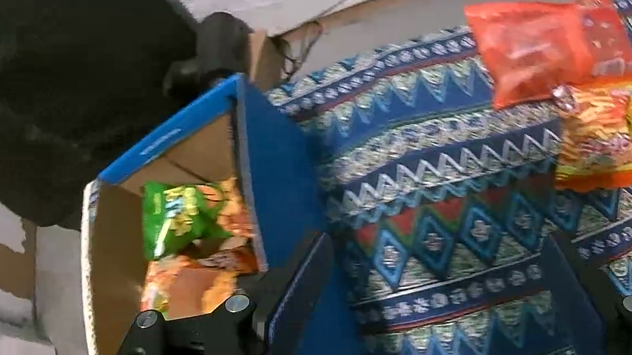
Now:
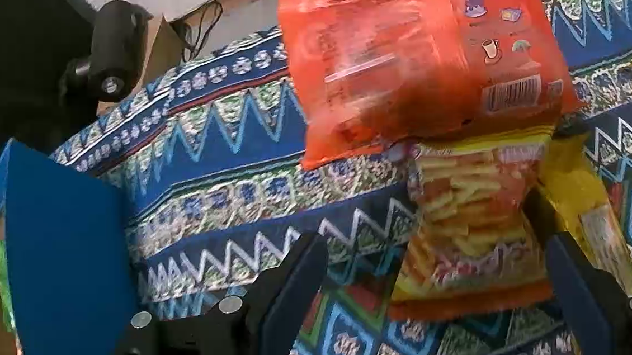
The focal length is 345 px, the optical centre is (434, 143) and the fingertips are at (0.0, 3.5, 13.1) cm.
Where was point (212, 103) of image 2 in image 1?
[418, 71]
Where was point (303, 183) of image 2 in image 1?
[492, 120]
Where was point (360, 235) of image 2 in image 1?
[529, 149]
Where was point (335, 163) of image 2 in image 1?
[510, 108]
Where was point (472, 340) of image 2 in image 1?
[599, 215]
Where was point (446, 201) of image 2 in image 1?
[589, 112]
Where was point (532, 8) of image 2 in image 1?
[616, 22]
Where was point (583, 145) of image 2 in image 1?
out of view
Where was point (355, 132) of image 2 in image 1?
[529, 87]
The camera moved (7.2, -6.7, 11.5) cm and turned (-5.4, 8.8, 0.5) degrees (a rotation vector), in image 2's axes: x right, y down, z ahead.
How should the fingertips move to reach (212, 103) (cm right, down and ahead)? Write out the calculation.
Match in image 1: (418, 71)
Lens distortion: too large to triangulate
Depth by eye ≈ 17.2 cm
Right of the camera ≈ -13.2 cm
Down from the camera ≈ -2.4 cm
Offset = (right, down, depth) - fingertips = (-13.2, -2.4, 17.2) - (0.0, 3.5, 13.1) = (-13.2, -5.9, 4.1) cm
Would closing now pinch that exact spot? no
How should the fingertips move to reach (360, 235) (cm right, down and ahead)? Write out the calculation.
Match in image 1: (529, 149)
Lens distortion: small
With the camera's turn undone = (529, 149) rotated by (5.4, -8.8, -0.5) degrees = (474, 116)
Disparity in y = 116 - 235 = -119 px
Pixels from centre = 116 - 143 = -27 px
Depth = (focal length * move down - pixels from centre * move ahead) / disparity = (345 * (-6.7) - (-27) * 11.5) / (-119) = (-2311.5 - (-310.5)) / (-119) = -2001 / (-119) = 16.8 cm
Right of the camera ≈ -3.8 cm
Down from the camera ≈ 4.7 cm
Offset = (right, down, depth) - fingertips = (-3.8, 4.7, 16.8) - (0.0, 3.5, 13.1) = (-3.8, 1.2, 3.7) cm
Would closing now pinch that exact spot? no
